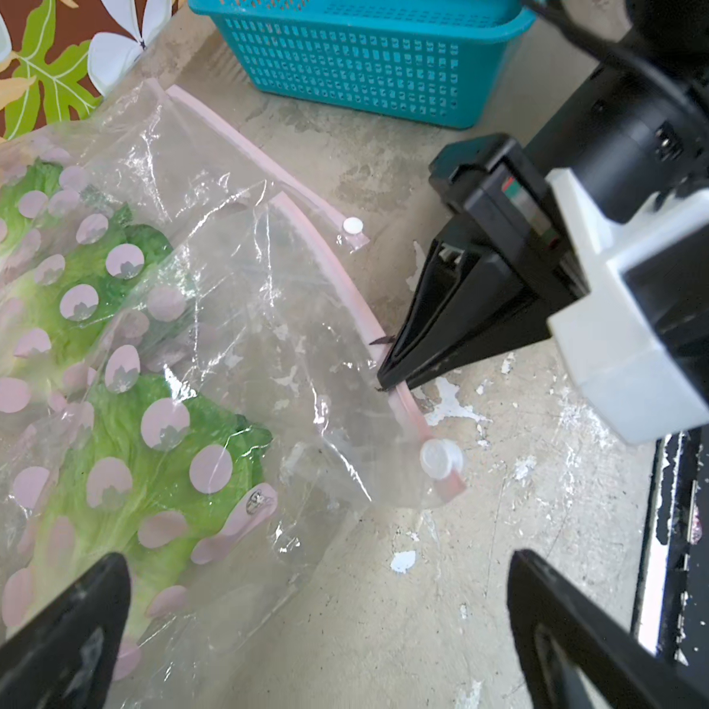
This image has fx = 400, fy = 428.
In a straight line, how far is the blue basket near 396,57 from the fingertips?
about 0.403 m
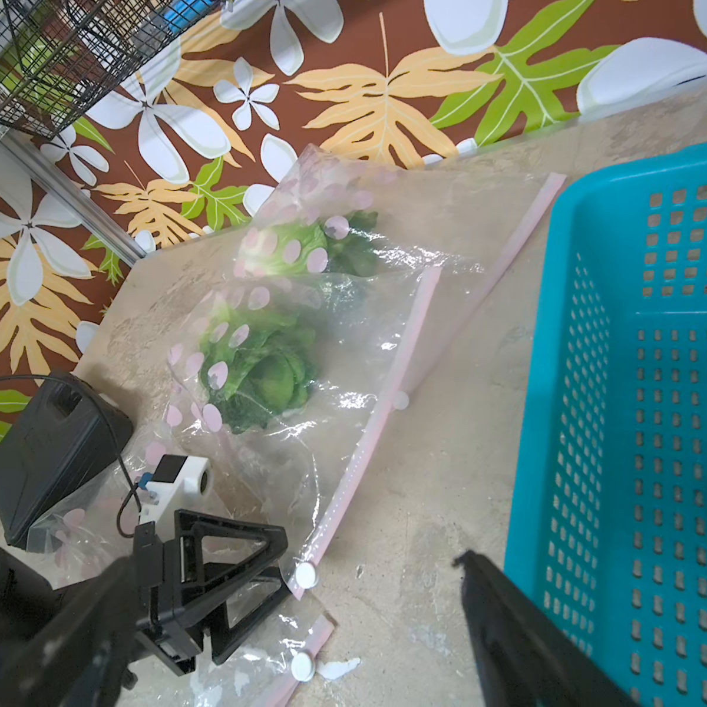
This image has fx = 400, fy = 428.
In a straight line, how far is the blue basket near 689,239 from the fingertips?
about 0.318 m
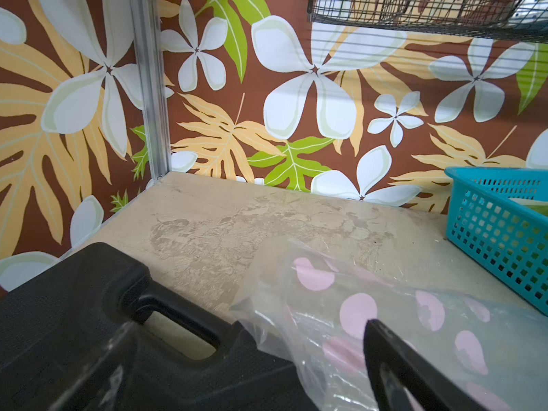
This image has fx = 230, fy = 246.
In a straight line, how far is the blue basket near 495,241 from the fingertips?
about 0.397 m
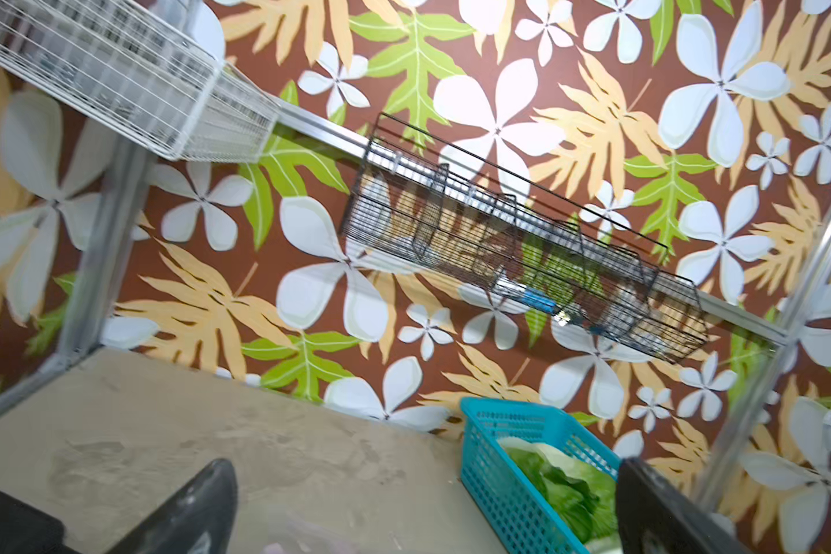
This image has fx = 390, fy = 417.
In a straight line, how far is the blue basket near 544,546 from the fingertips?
about 0.449 m
